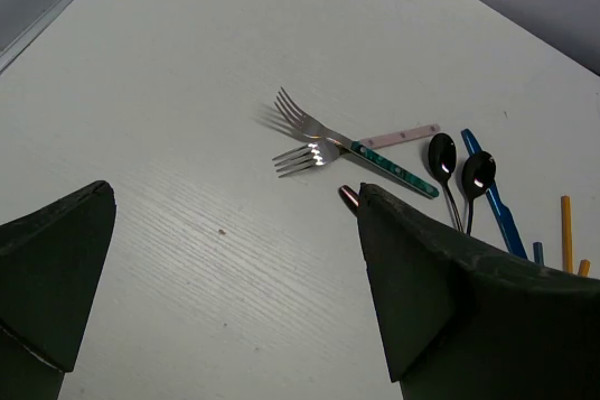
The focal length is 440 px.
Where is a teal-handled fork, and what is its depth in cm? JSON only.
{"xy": [299, 120], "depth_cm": 46.6}
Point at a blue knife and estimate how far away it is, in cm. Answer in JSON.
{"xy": [503, 216], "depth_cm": 49.4}
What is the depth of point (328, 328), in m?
0.398
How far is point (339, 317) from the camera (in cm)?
40.4
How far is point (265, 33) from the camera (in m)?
0.506
